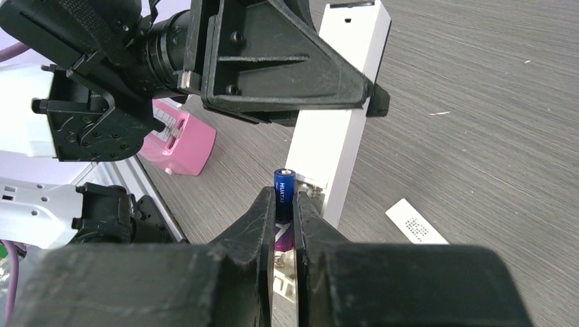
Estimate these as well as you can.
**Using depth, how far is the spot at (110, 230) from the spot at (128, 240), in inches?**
1.2 inches.

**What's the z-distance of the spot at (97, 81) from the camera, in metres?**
0.215 metres.

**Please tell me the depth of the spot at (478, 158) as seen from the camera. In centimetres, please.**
34.3 centimetres.

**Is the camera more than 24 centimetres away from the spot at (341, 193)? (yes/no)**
No.

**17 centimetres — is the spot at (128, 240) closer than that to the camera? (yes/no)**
No.

